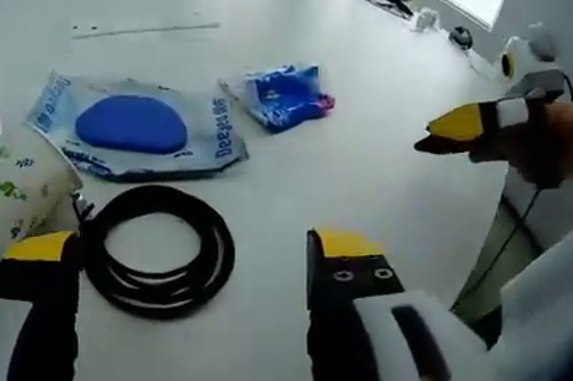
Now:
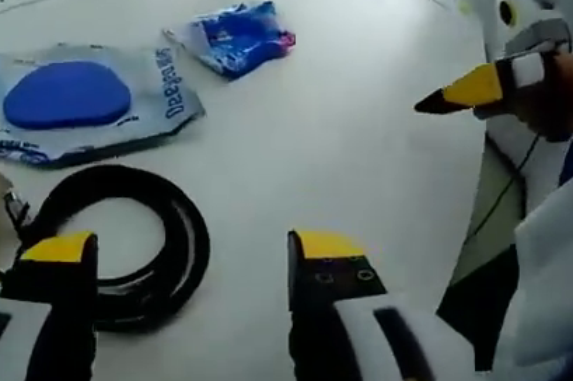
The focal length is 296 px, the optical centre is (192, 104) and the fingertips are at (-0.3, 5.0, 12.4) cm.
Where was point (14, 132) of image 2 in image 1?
[83, 146]
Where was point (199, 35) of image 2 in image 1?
[251, 91]
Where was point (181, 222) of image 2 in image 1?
[215, 240]
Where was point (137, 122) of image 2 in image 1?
[191, 157]
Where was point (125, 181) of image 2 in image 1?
[174, 201]
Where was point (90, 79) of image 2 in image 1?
[153, 113]
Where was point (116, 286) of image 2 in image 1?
[154, 279]
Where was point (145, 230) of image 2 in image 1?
[183, 241]
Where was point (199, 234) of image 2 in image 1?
[227, 249]
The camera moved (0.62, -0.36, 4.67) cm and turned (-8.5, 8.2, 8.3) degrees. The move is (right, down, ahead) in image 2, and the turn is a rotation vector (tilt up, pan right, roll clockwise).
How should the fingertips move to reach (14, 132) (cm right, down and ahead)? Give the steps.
Same point in image 1: (83, 146)
Lens distortion: too large to triangulate
Depth by eye ≈ 20.1 cm
Right of the camera ≈ -13.9 cm
Down from the camera ≈ 2.2 cm
Offset = (right, down, depth) - fingertips = (-13.9, 2.2, 20.1) - (-0.3, 5.0, 12.4) = (-13.6, -2.8, 7.7) cm
If I closed now, would that point be between the fingertips? no
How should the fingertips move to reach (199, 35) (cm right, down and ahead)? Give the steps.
Same point in image 1: (251, 91)
Lens distortion: small
With the camera's turn undone = (251, 91) rotated by (8.5, -8.2, -8.3) degrees = (203, 42)
Disparity in y = 42 - 35 = 7 px, too small to triangulate
Depth by eye ≈ 28.5 cm
Right of the camera = (x - centre x) × depth / focal length = (199 - 192) × 28.5 / 296 = 0.7 cm
Down from the camera = (y - centre y) × depth / focal length = (35 - 104) × 28.5 / 296 = -6.6 cm
Offset = (right, down, depth) - fingertips = (0.7, -6.6, 28.5) - (-0.3, 5.0, 12.4) = (1.0, -11.6, 16.1) cm
If I closed now, would that point be between the fingertips? no
